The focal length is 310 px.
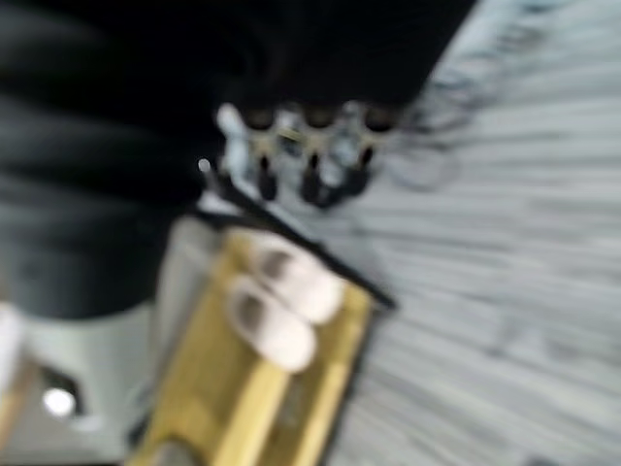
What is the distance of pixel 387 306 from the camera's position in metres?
0.680

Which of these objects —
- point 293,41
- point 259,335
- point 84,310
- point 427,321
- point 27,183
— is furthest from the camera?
point 427,321

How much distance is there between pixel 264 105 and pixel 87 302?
11.8cm

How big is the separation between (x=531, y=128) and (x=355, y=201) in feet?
1.421

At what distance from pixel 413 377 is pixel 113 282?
64.8cm

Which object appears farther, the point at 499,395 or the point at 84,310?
the point at 499,395

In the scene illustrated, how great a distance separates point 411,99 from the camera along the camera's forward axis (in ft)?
0.267

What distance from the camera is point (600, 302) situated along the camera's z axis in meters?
0.500

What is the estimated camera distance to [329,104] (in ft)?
0.274

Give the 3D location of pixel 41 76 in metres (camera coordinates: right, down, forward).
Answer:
(-0.048, -0.032, 0.057)

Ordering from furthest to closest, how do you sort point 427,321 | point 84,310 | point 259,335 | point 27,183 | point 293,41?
point 427,321 > point 259,335 > point 84,310 > point 27,183 > point 293,41

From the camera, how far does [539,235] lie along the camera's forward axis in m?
0.594

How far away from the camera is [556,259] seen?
0.563 metres

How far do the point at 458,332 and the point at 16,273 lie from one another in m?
0.683

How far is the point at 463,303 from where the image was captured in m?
0.635

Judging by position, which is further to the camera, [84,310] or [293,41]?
[84,310]

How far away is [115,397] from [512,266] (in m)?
0.680

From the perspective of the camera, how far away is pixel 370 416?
2.177 ft

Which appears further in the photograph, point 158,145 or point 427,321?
point 427,321

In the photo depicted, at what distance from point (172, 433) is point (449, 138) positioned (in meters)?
0.932

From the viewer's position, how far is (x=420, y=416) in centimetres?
60.2

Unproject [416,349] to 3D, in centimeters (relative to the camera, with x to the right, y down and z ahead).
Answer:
(25.9, 21.6, 65.7)

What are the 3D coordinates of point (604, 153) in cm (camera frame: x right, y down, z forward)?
(57.9, -17.6, 56.7)
